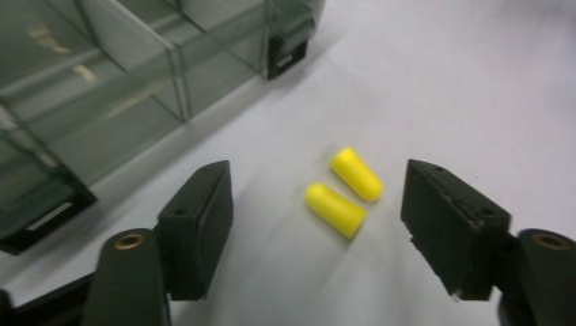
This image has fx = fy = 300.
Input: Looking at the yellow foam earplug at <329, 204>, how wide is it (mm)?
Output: Roughly 11 millimeters.
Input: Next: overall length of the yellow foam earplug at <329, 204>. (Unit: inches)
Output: Roughly 0.9 inches.
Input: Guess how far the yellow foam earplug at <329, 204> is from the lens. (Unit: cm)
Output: Maybe 11.3 centimeters.
